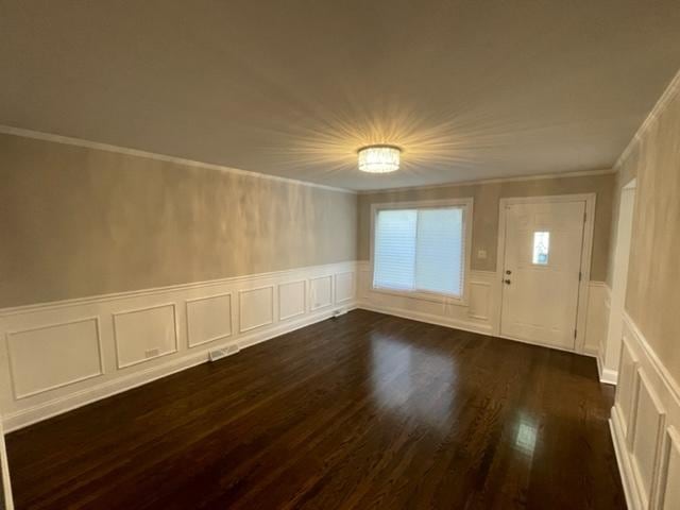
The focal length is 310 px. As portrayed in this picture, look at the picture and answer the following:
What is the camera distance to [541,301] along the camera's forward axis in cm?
422

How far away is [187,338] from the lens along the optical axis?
354 centimetres

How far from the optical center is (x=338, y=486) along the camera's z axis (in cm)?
193

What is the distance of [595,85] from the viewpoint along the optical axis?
1.65 meters

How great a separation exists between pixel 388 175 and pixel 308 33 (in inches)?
121

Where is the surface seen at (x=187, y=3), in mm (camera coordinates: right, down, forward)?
(-539, -888, 1094)

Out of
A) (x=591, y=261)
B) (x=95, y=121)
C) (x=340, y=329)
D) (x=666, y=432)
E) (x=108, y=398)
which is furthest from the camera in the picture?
(x=340, y=329)

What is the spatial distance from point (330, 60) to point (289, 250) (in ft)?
11.4

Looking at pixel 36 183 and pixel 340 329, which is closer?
pixel 36 183

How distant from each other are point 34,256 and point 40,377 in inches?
39.4

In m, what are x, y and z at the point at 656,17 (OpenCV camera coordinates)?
(1.14, -0.86, 1.12)

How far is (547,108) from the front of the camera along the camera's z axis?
6.39 feet

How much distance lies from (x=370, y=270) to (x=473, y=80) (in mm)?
4559

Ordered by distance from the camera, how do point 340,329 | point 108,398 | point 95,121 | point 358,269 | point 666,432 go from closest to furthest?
1. point 666,432
2. point 95,121
3. point 108,398
4. point 340,329
5. point 358,269

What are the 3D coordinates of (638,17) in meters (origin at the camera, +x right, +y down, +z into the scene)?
(1.09, -0.87, 1.13)

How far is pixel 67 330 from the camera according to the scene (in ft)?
8.77

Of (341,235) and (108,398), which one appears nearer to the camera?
(108,398)

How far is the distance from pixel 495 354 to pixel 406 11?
13.0 ft

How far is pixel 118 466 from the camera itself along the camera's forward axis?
2068 millimetres

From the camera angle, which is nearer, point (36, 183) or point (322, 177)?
point (36, 183)

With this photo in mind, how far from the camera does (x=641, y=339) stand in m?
1.89

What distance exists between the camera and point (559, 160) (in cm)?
334

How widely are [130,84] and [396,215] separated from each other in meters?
4.46
